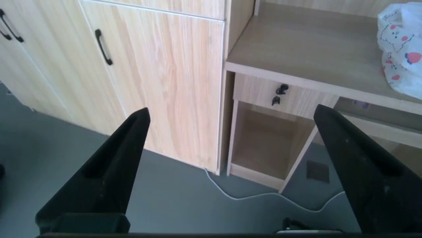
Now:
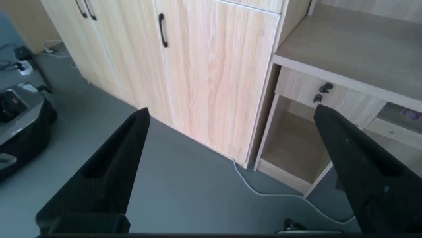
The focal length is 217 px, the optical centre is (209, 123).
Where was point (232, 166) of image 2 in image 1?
[205, 176]
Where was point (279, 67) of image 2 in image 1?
[233, 73]
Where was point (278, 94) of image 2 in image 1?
[237, 100]
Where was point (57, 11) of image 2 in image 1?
out of view
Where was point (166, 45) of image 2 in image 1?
[110, 63]
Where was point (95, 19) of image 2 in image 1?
[22, 40]
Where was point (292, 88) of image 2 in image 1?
[249, 93]
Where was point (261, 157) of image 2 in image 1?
[232, 162]
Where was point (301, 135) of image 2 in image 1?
[267, 133]
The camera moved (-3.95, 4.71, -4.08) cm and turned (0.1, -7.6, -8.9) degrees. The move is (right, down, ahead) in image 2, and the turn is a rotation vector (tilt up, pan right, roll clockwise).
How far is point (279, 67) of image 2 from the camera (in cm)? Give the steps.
In image 1: (233, 73)
Lens distortion: small
With the camera's turn undone = (233, 73) rotated by (-0.1, 7.6, 8.9) degrees = (270, 79)
Disparity in y = 79 − 67 = 12 px
Pixels from centre = 79 − 123 = -44 px
Depth = (focal length × move down − pixels from centre × move ahead) / disparity = (217 × 4.71 − (-44) × (-4.08)) / 12 = (1022.07 − 179.52) / 12 = 842.55 / 12 = 70.2 cm
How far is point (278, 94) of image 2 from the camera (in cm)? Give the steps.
In image 1: (237, 100)
Lens distortion: small
With the camera's turn undone = (237, 100) rotated by (-0.1, 7.6, 8.9) degrees = (270, 107)
Disparity in y = 107 − 94 = 13 px
Pixels from centre = 107 − 123 = -16 px
Depth = (focal length × move down − pixels from centre × move ahead) / disparity = (217 × 4.71 − (-16) × (-4.08)) / 13 = (1022.07 − 65.28) / 13 = 956.79 / 13 = 73.6 cm
